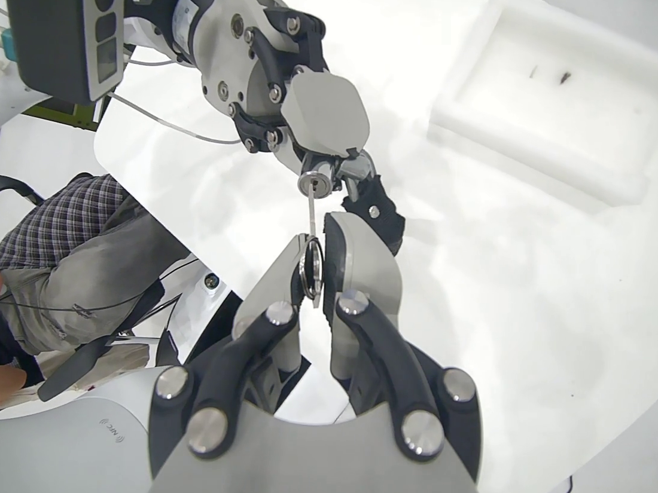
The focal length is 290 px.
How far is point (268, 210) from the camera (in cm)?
47.2
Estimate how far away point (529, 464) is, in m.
0.373
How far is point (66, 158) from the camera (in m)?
1.409
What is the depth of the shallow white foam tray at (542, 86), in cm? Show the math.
True span: about 17.2 cm
Opposite edges: (533, 168), (598, 26)
Span in the image = sqrt((598 - 533)^2 + (168 - 26)^2) = 156 px
Depth = focal length * true span / span in the image = 290 * 17.2 / 156 = 32.0 cm
